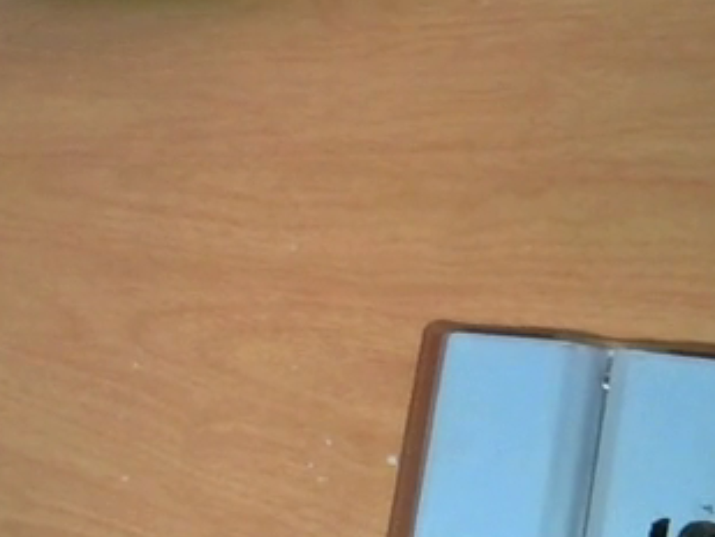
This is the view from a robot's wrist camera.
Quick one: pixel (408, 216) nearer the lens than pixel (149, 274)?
yes
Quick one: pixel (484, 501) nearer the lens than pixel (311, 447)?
yes
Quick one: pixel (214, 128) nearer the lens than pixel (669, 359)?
no
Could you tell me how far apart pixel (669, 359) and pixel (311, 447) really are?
about 161 mm
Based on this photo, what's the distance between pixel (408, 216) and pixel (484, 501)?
about 132 mm
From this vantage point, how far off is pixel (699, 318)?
about 350 mm
